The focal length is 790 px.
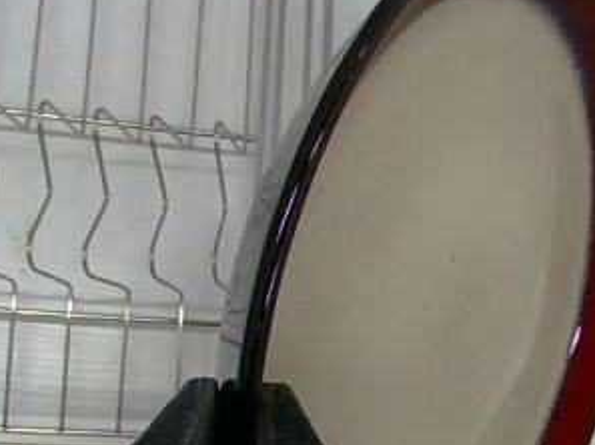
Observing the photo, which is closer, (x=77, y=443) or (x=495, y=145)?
(x=495, y=145)

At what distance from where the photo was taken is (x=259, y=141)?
484 millimetres

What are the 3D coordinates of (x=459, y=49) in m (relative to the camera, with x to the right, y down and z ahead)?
(0.039, -0.041, 0.193)

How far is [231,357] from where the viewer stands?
0.448ft

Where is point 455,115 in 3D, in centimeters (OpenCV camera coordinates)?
(3.9, -2.6, 19.9)

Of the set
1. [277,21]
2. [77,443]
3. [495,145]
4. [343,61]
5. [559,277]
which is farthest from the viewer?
[277,21]

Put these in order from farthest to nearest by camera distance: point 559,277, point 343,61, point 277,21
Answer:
point 277,21 → point 559,277 → point 343,61

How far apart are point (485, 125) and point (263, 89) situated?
0.974 feet

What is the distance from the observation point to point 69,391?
16.82 inches

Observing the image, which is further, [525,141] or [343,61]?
[525,141]

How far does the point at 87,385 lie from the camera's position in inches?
16.94

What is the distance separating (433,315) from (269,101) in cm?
30.6

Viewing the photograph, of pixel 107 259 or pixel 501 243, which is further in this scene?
pixel 107 259

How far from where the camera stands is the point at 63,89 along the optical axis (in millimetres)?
462

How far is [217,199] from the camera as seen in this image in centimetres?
47.3

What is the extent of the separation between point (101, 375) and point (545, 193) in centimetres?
28.2

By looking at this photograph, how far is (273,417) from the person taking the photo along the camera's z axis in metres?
0.119

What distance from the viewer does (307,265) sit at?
16.3 cm

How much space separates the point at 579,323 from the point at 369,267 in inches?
4.88

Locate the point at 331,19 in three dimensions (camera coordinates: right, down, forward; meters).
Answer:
(0.021, -0.128, 0.513)

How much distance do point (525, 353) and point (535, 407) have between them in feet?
0.075

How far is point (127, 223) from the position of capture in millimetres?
455

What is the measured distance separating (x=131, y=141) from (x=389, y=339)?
30.7cm
